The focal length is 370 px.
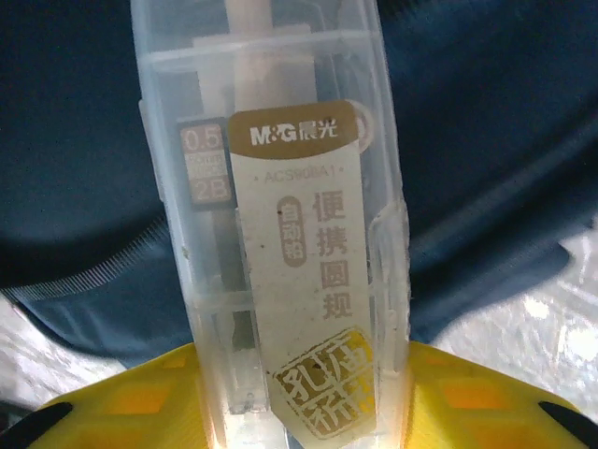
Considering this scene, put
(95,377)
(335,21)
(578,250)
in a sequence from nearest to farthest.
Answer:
(335,21) → (578,250) → (95,377)

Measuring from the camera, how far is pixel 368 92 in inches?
2.46

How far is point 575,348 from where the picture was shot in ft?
0.63

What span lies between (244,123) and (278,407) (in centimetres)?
5.7

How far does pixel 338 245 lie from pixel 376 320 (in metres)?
0.02

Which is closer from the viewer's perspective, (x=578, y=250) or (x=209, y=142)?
(x=209, y=142)

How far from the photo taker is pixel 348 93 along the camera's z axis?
62mm

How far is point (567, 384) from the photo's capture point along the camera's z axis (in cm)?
20.0

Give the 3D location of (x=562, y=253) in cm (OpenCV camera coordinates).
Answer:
(13.2, 1.4, 18.1)

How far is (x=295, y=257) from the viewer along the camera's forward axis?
0.222 feet

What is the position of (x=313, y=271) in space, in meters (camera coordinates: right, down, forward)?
(0.002, 0.009, 0.068)

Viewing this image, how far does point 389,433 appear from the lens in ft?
0.26

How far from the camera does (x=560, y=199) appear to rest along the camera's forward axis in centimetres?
16.9

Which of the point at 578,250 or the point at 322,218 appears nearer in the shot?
the point at 322,218

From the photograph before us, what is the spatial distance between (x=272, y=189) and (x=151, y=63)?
1.27 inches

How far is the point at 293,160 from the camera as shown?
0.06 metres

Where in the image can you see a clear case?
(280, 187)

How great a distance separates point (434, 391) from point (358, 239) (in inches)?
1.26
